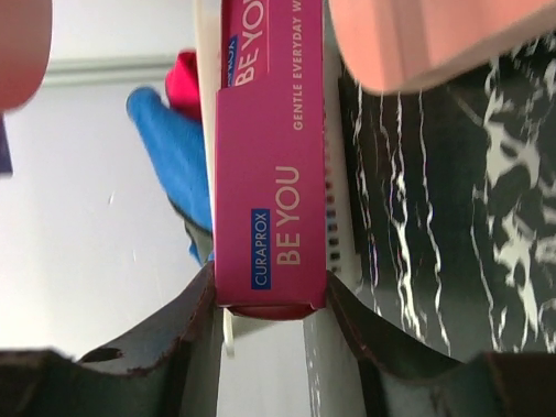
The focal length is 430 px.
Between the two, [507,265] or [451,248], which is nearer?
[507,265]

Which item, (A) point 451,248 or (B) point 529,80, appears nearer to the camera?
(B) point 529,80

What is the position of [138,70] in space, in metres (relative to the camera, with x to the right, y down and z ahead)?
(-0.210, -0.207, 0.653)

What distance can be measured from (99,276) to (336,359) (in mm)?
631

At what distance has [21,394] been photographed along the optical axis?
36 millimetres

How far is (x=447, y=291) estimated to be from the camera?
0.198 metres

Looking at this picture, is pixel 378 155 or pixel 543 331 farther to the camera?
pixel 378 155

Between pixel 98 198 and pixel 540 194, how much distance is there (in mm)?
639

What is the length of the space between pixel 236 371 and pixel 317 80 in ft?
2.086

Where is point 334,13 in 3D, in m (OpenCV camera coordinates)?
(0.030, -0.105, 0.236)

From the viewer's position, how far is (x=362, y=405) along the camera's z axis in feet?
0.240

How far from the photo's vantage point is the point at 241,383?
68.5cm

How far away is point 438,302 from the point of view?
0.682 feet

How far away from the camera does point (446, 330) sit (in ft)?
0.660

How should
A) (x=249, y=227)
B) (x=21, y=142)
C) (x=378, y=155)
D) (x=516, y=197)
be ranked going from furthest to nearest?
(x=21, y=142) > (x=378, y=155) > (x=516, y=197) > (x=249, y=227)

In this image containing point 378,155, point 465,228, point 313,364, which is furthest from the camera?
point 313,364

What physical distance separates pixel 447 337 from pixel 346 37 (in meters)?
0.156

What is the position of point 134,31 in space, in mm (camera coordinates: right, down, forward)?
(-189, -234, 574)

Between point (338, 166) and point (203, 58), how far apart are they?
0.122 m

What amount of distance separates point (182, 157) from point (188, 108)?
0.040 meters

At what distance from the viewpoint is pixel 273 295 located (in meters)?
0.120

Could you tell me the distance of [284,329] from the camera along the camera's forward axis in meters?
0.690

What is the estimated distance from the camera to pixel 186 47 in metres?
0.631
